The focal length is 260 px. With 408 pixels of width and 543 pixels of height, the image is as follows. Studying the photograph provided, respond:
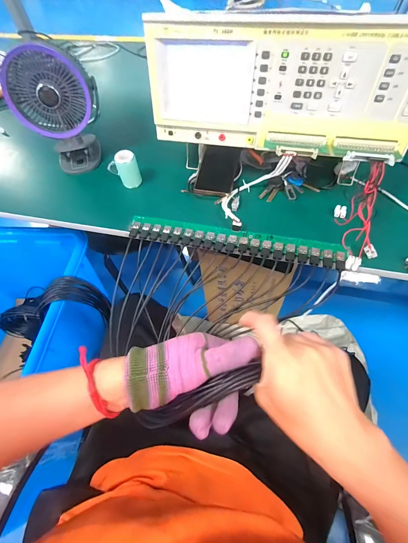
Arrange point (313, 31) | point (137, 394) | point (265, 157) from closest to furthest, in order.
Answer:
point (137, 394)
point (313, 31)
point (265, 157)

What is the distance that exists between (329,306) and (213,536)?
1.357 meters

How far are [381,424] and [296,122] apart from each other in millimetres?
1423

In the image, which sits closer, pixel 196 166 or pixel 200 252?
pixel 200 252

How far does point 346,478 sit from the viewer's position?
0.200m

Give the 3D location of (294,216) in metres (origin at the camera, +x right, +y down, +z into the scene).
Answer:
(0.170, -0.104, 0.494)

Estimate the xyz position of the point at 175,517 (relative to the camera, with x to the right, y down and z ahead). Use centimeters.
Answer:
(-2.8, 23.6, 25.2)

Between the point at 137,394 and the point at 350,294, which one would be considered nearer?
the point at 137,394

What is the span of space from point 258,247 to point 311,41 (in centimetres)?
29.2

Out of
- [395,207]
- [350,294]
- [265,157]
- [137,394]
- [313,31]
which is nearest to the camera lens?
[137,394]

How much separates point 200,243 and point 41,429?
325mm

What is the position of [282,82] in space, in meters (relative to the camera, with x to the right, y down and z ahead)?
(0.117, -0.283, 0.393)

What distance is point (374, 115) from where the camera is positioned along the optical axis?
0.394 m

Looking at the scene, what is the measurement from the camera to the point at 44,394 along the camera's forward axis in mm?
237

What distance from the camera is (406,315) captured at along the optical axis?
4.049 feet

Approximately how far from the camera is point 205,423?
0.780 ft

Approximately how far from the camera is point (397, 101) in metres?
0.378

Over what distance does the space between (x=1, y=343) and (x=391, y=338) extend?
67.52 inches

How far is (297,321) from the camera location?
1091 mm

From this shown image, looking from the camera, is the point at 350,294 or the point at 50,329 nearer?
the point at 50,329

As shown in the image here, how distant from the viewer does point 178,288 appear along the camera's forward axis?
17.64 inches

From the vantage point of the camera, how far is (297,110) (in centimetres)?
41.3

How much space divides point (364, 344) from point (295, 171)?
1176 millimetres
